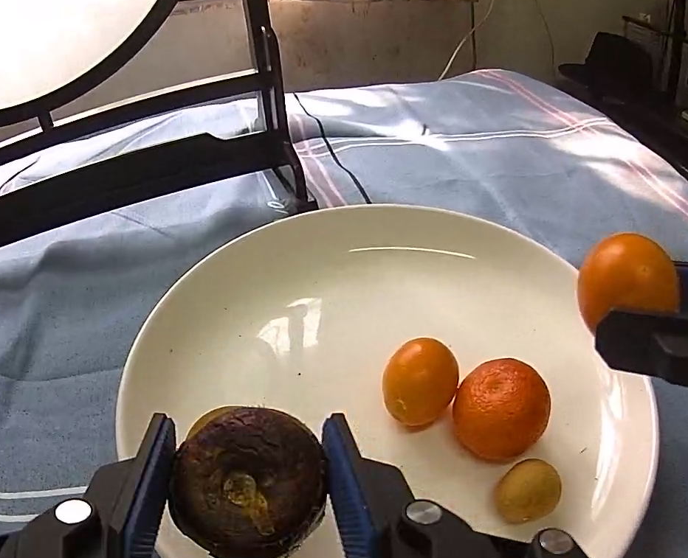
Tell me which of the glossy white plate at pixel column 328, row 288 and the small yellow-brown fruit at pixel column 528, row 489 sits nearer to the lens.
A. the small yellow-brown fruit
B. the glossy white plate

A

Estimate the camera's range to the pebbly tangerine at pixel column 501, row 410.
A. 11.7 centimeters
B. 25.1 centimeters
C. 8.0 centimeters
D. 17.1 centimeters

D

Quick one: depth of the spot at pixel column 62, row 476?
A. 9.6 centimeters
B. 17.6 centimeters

B

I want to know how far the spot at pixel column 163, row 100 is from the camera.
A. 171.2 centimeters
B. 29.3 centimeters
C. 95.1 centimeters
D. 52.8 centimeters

B

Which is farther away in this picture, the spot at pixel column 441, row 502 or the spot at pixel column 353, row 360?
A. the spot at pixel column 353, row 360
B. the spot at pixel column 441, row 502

A

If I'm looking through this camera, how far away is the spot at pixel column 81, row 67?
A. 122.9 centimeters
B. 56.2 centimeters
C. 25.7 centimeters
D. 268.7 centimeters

C

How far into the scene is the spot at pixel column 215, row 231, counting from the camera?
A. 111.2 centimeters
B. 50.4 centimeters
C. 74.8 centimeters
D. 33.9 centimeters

D

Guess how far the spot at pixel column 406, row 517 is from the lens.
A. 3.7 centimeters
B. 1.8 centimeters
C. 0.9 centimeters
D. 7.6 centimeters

D

